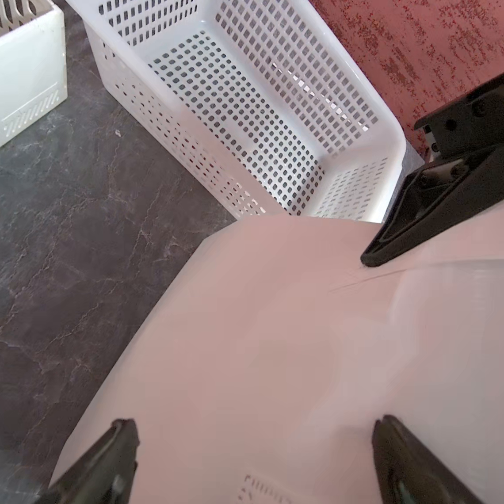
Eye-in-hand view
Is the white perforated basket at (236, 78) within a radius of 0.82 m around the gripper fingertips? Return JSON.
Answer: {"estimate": true}
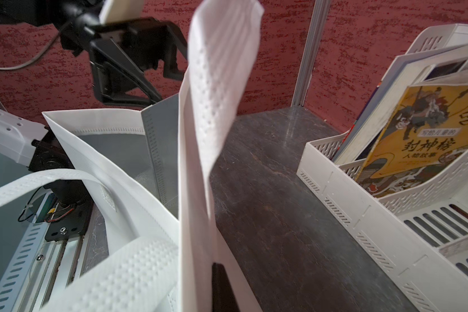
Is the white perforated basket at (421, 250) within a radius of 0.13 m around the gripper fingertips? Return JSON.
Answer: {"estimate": false}
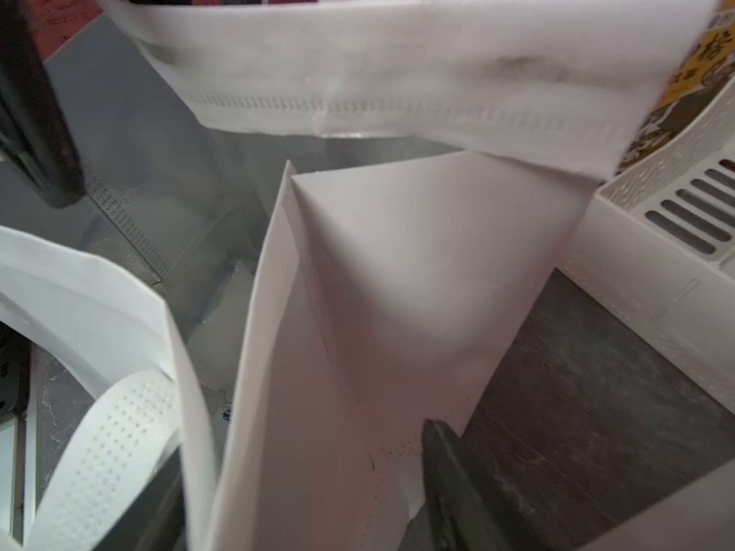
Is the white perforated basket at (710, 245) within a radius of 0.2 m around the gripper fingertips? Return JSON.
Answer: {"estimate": false}
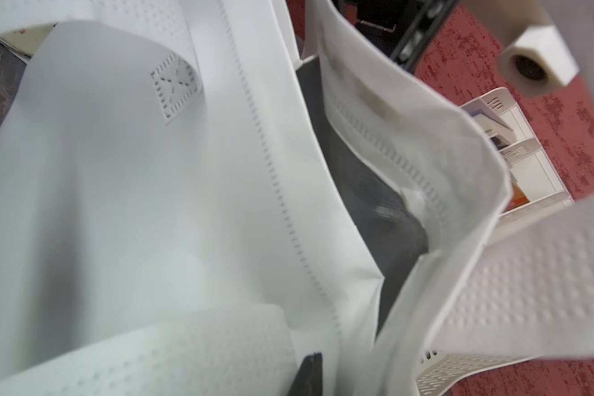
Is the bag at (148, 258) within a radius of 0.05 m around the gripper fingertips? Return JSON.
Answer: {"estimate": false}
